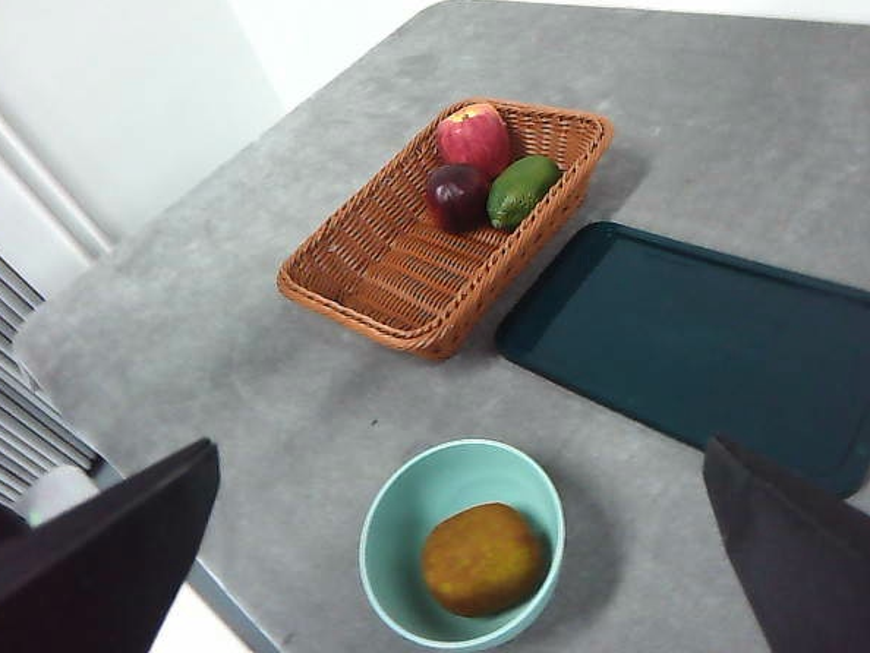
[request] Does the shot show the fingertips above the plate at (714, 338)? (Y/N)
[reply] N
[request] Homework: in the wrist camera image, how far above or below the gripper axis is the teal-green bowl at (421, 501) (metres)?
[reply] Down by 0.202 m
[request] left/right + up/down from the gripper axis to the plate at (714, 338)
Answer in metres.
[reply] Right by 0.181 m, down by 0.127 m
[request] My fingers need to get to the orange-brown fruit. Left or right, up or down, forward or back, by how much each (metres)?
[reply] Right by 0.012 m, down by 0.202 m, forward by 0.193 m
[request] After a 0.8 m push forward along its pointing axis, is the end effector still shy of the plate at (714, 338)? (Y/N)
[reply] N
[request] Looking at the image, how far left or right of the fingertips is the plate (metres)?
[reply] Right by 0.181 m
